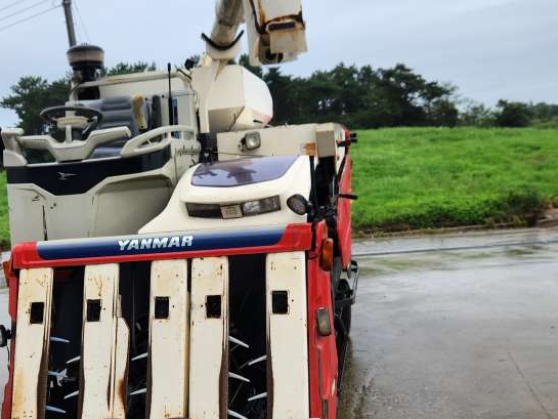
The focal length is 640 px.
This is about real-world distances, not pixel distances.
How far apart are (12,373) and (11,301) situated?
44cm

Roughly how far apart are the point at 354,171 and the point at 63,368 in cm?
1905

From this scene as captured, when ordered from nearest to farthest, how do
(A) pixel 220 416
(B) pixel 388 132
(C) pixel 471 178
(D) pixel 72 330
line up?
(A) pixel 220 416
(D) pixel 72 330
(C) pixel 471 178
(B) pixel 388 132

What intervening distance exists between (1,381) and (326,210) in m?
3.27

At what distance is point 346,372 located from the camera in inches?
204

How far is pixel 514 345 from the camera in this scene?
5642 millimetres

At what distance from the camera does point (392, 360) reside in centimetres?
542

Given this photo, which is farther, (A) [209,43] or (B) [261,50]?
(A) [209,43]

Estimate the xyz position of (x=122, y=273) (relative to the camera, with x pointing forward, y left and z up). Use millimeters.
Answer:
(3736, 939, -378)

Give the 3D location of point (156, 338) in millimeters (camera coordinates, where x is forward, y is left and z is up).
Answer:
(3268, 646, -677)

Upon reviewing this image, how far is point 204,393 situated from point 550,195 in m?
15.0

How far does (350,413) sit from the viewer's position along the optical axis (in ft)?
14.1

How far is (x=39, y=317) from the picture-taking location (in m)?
3.38

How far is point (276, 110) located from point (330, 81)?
617cm

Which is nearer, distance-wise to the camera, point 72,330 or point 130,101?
point 72,330

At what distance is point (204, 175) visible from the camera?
13.5 ft

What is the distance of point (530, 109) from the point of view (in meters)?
44.8

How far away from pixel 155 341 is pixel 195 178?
1212mm

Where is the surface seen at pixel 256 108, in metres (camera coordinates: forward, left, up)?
(6.59, 0.24, 1.02)

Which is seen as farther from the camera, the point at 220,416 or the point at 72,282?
the point at 72,282

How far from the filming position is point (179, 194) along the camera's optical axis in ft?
13.0

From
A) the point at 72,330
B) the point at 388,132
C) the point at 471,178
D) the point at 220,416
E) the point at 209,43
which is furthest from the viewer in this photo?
the point at 388,132

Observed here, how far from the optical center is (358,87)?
45.2 metres
